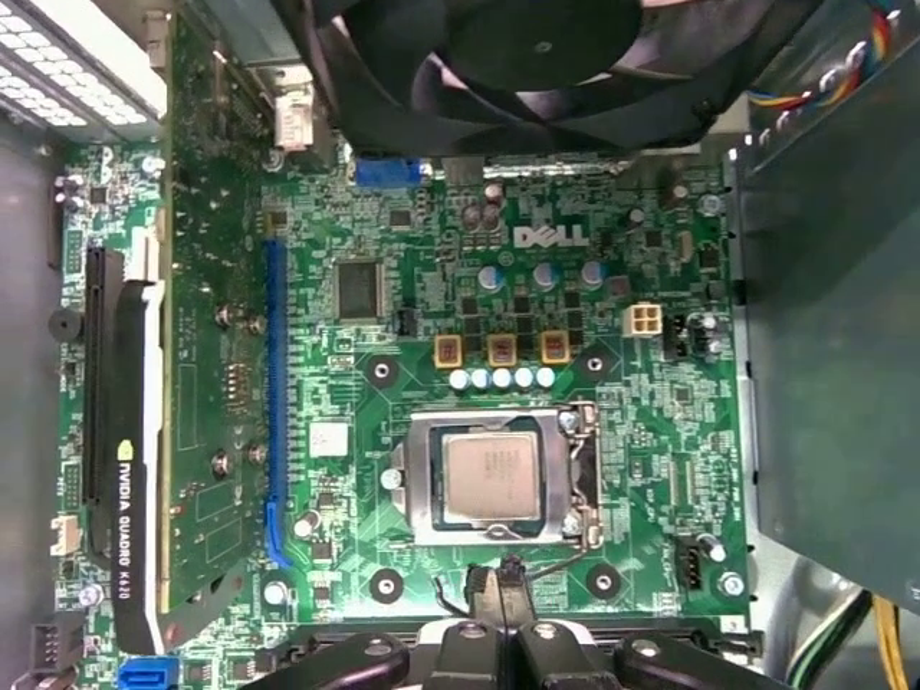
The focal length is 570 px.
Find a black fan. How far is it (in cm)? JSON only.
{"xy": [420, 78], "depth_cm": 13.0}
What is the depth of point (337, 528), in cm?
19.9
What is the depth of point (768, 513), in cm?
19.6
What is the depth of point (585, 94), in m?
0.141
